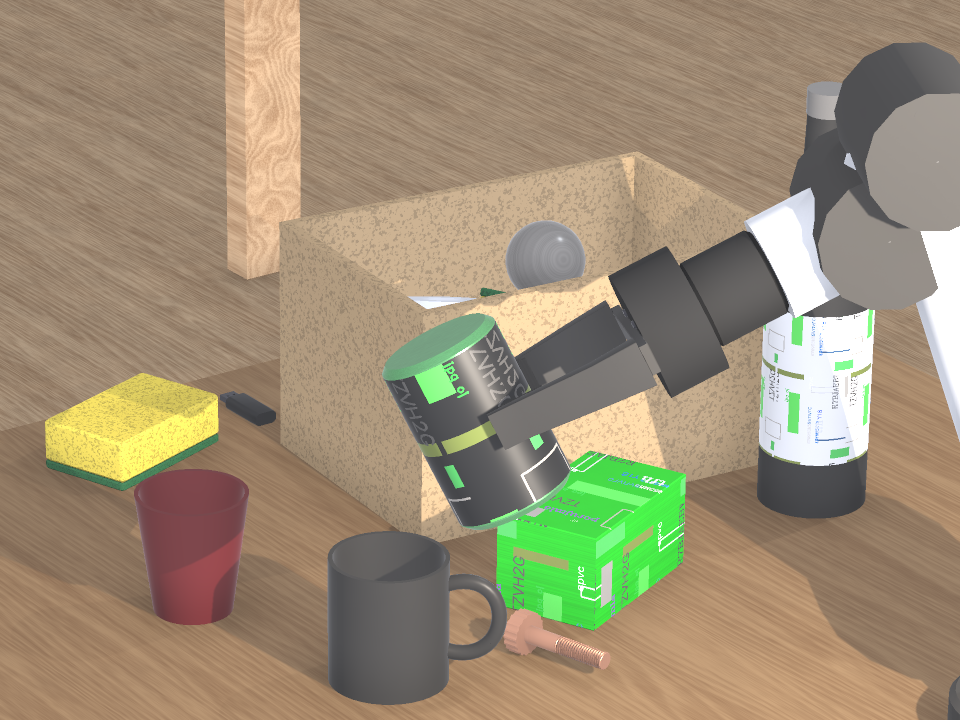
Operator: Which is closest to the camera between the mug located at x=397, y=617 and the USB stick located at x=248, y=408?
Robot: mug
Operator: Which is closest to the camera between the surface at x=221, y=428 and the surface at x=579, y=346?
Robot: surface at x=579, y=346
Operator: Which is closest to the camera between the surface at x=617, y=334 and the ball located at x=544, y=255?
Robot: surface at x=617, y=334
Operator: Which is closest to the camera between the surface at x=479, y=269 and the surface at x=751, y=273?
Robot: surface at x=751, y=273
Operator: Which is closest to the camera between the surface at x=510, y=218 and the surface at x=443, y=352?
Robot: surface at x=443, y=352
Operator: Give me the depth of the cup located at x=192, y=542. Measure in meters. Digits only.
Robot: 2.77
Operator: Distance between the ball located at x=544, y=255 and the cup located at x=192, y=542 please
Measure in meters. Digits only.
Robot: 0.38
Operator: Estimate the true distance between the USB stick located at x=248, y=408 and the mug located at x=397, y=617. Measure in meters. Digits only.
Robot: 0.46
